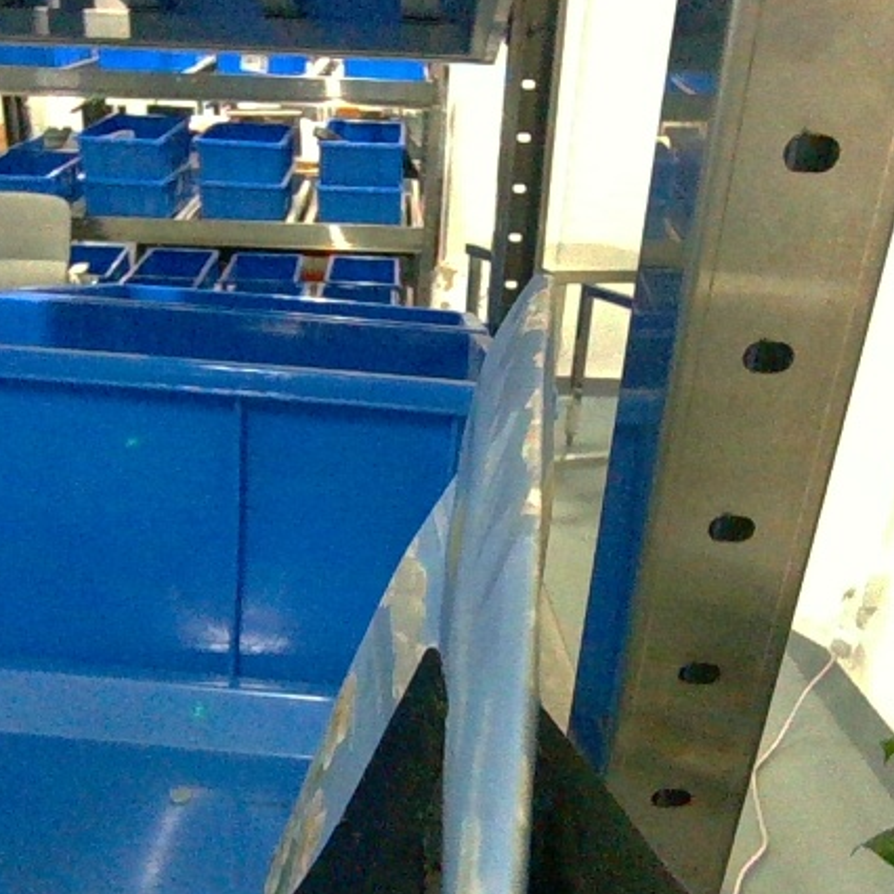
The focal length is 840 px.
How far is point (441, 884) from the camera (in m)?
0.066
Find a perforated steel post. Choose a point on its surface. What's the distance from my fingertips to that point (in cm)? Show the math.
Where the fingertips would meet: at (467, 669), depth ≈ 10.1 cm
Perforated steel post: at (752, 441), depth ≈ 22.3 cm
Ahead = object depth - fingertip depth = 22.3 - 10.1 = 12.2 cm
Right of the fingertips ≈ 8.6 cm
Down from the fingertips ≈ -3.3 cm
Total distance = √(ahead² + right² + down²) = √(12.2² + 8.6² + (-3.3)²) = 15.3 cm
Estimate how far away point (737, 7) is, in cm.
18.4
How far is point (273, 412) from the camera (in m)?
0.382
